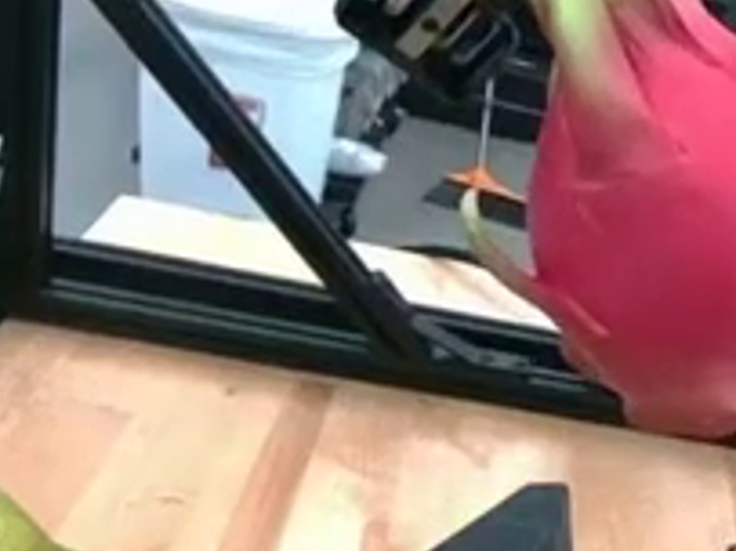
Query: camera to point <88, 273> distance pls
Result: 742 mm
Query: camera to point <302, 364> distance pls
Result: 705 mm
Query: camera to point <386, 175> distance pls
Result: 3114 mm
Query: camera to point <723, 284> distance pls
Result: 269 mm
Query: camera to point <378, 143> distance pls
Result: 3153 mm
Query: camera to point <668, 480> distance pls
Result: 648 mm
